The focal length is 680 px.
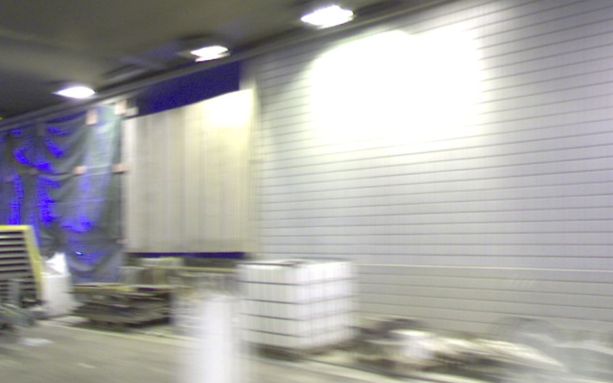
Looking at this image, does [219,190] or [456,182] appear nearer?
[456,182]

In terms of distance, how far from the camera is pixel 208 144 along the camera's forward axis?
11.8 metres

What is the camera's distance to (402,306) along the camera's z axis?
8.48 m

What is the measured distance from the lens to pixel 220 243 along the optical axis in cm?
1141

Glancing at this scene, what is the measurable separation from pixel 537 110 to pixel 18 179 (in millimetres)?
13617

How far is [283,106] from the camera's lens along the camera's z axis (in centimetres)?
1048

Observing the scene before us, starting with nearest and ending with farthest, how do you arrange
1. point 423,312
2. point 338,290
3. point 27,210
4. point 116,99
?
1. point 423,312
2. point 338,290
3. point 116,99
4. point 27,210

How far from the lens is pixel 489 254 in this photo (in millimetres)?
7646

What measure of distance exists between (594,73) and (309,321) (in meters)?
4.29

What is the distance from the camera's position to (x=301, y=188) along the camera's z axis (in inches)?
399

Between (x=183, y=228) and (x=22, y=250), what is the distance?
246 centimetres

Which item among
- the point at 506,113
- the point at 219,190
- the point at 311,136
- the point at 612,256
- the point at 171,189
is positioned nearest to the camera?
the point at 612,256

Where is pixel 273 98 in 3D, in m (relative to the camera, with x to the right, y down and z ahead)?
(-0.47, -1.37, 10.69)

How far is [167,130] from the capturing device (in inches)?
500

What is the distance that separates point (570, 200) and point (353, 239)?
321cm

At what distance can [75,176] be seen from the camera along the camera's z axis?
1530 cm

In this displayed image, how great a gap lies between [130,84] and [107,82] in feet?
3.00

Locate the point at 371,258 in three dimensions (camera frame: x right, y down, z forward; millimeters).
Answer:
(876, 865, 9007)

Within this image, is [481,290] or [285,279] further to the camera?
[285,279]

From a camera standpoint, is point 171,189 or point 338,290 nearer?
point 338,290

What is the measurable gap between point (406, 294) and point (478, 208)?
1470 millimetres

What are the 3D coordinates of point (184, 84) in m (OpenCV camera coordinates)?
(-2.37, -2.07, 14.28)

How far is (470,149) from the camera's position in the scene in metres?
7.91
